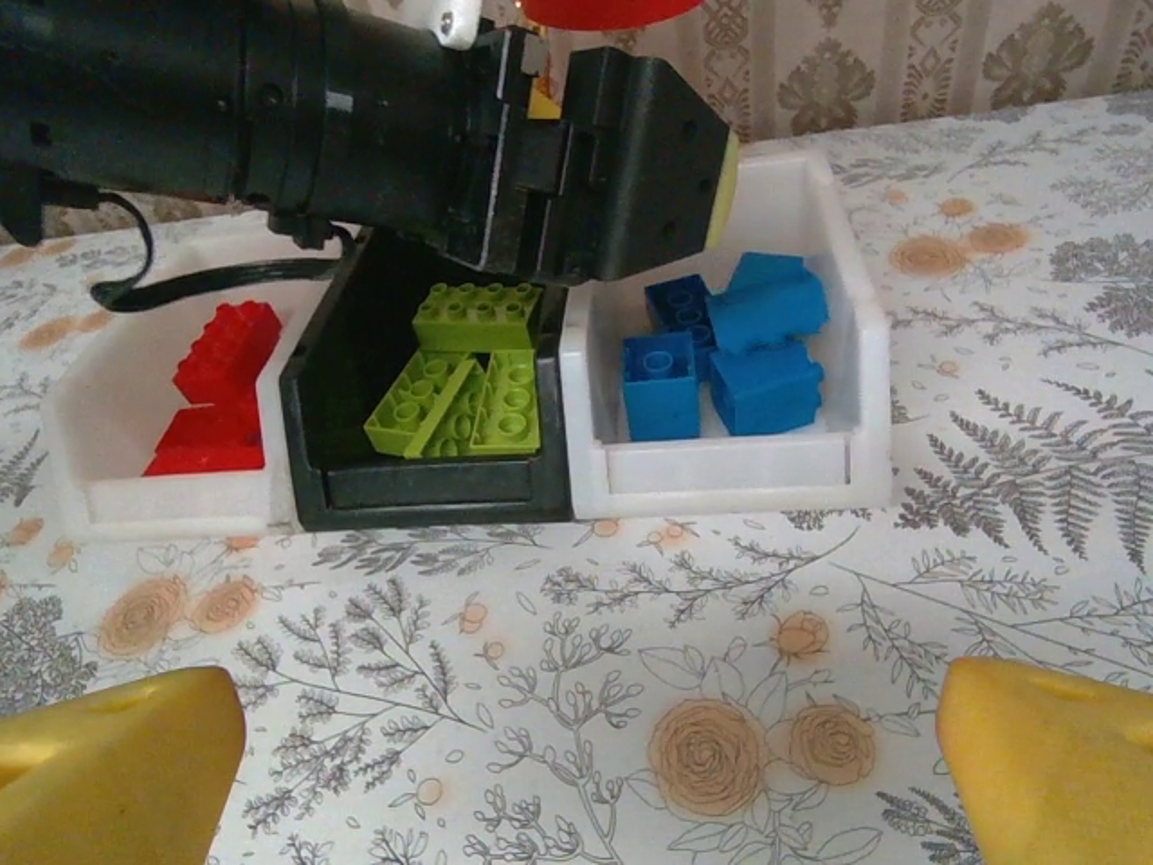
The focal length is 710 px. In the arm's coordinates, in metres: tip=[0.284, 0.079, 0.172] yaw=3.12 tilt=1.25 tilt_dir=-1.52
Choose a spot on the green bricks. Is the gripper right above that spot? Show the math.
Green bricks: pixel (453, 384)
Going straight down, the gripper lands: below the picture
Gap right in the picture: about -0.088 m
Gap up in the picture: about 0.220 m
Picture right, in the arm's axes = (cos(yaw), sin(yaw)) = (cos(3.12), sin(3.12)) = (-1.000, 0.022)
Picture up, in the arm's axes = (-sin(yaw), cos(yaw)) = (-0.022, -1.000)
Move = gap right * picture right + gap up * picture up = -0.088 * (-1.000, 0.022) + 0.220 * (-0.022, -1.000) = (0.083, -0.222) m
New position = tip + move = (0.284, 0.079) + (0.083, -0.222) = (0.367, -0.143) m
Distance to move = sqrt(0.083^2 + (-0.222)^2) = 0.237 m
Lined up (within 0.02 m)? 0.237 >= 0.02, so no
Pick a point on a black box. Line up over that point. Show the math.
Black box: pixel (424, 491)
Going straight down, the gripper lands: below the picture
Gap right in the picture: about -0.091 m
Gap up in the picture: about 0.153 m
Picture right, in the arm's axes = (cos(yaw), sin(yaw)) = (cos(3.12), sin(3.12)) = (-1.000, 0.022)
Picture up, in the arm's axes = (-sin(yaw), cos(yaw)) = (-0.022, -1.000)
Move = gap right * picture right + gap up * picture up = -0.091 * (-1.000, 0.022) + 0.153 * (-0.022, -1.000) = (0.088, -0.155) m
New position = tip + move = (0.284, 0.079) + (0.088, -0.155) = (0.372, -0.076) m
Distance to move = sqrt(0.088^2 + (-0.155)^2) = 0.178 m
Lined up before the move (within 0.02 m)? 0.178 >= 0.02, so no
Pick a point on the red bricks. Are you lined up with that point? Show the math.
Red bricks: pixel (217, 388)
Going straight down, the gripper lands: below the picture
Gap right in the picture: about -0.219 m
Gap up in the picture: about 0.241 m
Picture right, in the arm's axes = (cos(yaw), sin(yaw)) = (cos(3.12), sin(3.12)) = (-1.000, 0.022)
Picture up, in the arm's axes = (-sin(yaw), cos(yaw)) = (-0.022, -1.000)
Move = gap right * picture right + gap up * picture up = -0.219 * (-1.000, 0.022) + 0.241 * (-0.022, -1.000) = (0.214, -0.246) m
New position = tip + move = (0.284, 0.079) + (0.214, -0.246) = (0.498, -0.167) m
Distance to move = sqrt(0.214^2 + (-0.246)^2) = 0.326 m
Lined up (within 0.02 m)? 0.326 >= 0.02, so no
